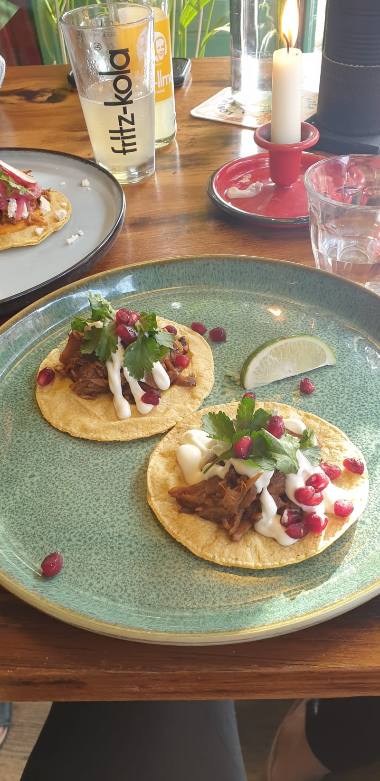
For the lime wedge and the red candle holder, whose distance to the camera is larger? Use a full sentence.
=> Between the red candle holder and the lime wedge, the one that lies farther from the camera is the red candle holder.
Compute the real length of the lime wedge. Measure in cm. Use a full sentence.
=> At full length, the lime wedge measures close to 5.8 cm.
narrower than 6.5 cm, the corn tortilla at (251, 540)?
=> no
